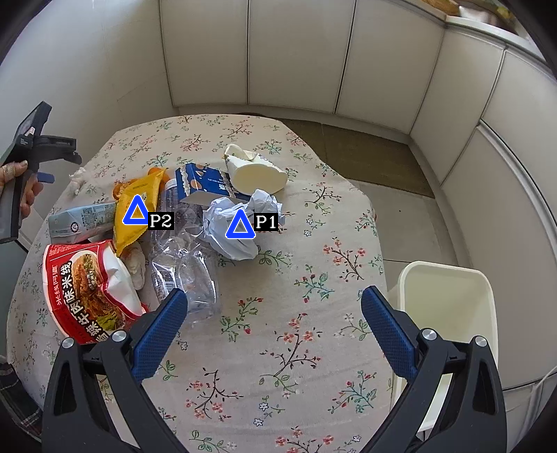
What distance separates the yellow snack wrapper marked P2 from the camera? I'd estimate 22.0 centimetres.
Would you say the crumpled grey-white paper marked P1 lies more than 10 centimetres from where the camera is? yes
